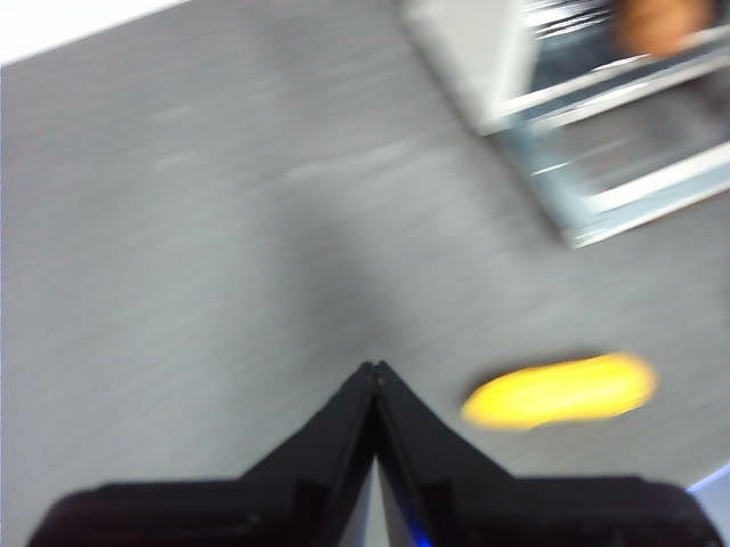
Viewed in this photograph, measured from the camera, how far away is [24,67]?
0.664m

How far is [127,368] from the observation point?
1.539ft

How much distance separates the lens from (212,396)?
453mm

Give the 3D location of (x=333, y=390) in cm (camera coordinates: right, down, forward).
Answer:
(-3.4, 10.1, 44.8)

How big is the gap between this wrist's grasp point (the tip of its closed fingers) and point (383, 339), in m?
0.344

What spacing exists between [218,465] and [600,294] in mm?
363

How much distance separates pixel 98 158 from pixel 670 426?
2.047ft

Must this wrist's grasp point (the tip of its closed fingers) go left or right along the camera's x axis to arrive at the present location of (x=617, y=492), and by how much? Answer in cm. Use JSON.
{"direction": "right", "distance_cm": 2.5}

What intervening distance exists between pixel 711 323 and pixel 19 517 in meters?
0.600

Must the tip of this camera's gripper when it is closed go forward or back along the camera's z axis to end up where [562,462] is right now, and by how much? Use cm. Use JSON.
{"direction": "forward", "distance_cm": 28.7}

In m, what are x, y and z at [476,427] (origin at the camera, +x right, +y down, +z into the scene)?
(0.084, 0.126, 0.426)

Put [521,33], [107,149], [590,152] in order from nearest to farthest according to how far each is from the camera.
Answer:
[521,33] → [590,152] → [107,149]

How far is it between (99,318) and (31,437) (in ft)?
0.375

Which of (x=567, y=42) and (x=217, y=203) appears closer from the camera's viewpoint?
(x=217, y=203)

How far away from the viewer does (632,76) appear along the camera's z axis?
21.51 inches

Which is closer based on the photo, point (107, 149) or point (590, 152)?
point (590, 152)

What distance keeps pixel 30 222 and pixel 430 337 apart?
437mm

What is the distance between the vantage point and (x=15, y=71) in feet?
2.176

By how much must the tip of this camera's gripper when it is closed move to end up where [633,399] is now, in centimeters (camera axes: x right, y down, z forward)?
(19.6, 6.6, 27.2)

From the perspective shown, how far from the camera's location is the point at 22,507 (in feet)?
1.376

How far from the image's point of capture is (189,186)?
0.559m

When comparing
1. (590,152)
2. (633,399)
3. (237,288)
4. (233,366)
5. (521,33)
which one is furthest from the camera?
(590,152)

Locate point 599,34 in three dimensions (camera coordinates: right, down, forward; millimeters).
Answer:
(258, -274, 595)

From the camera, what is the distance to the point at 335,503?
77 millimetres

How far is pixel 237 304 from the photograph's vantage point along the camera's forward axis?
0.491 m

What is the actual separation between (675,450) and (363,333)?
0.880 ft

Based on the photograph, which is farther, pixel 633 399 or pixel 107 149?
pixel 107 149
